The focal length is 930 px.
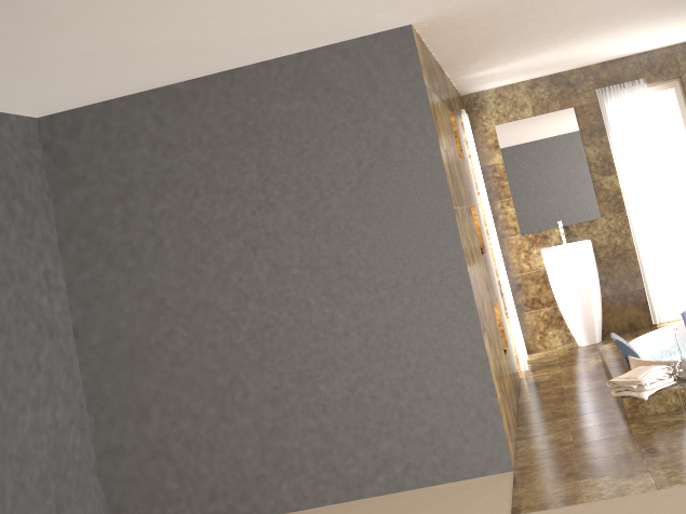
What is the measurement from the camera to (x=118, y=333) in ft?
18.5

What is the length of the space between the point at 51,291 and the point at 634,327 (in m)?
5.44

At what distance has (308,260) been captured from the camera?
17.6 feet

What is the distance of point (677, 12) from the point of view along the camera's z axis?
668 cm

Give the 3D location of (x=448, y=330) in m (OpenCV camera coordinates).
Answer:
(0.58, 0.39, 5.25)

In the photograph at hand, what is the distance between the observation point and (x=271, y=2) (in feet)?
13.5

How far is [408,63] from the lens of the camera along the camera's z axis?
519 cm

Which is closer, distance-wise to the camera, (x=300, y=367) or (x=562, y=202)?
(x=300, y=367)

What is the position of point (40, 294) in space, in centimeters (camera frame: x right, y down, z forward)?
(-168, 19, 539)

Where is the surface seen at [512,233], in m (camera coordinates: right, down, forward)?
(1.61, -0.23, 8.91)

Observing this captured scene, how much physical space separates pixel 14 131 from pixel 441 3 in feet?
8.34

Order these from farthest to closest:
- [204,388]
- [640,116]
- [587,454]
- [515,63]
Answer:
[640,116], [515,63], [204,388], [587,454]

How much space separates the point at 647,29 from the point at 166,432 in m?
4.71

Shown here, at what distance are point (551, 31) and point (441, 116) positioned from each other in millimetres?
1241

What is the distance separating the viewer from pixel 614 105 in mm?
8624

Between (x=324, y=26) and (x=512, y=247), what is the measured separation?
4.60 m

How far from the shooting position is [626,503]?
4305 millimetres

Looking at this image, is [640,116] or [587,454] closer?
[587,454]

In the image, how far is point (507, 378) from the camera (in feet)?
20.7

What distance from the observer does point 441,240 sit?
5.22 metres

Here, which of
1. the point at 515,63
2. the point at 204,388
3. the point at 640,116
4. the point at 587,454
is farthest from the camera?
the point at 640,116

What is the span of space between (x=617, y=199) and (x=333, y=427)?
445cm
